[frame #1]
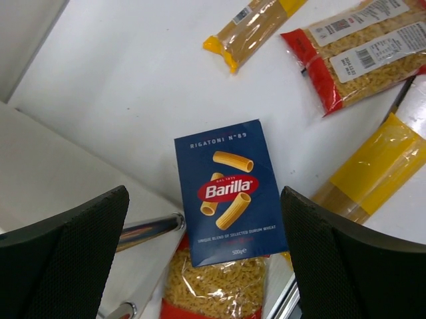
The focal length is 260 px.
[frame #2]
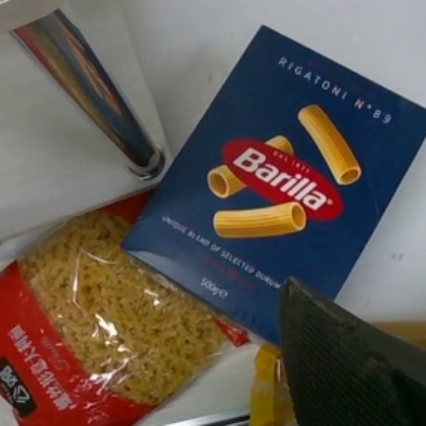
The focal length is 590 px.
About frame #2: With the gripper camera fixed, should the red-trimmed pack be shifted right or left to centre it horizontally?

right

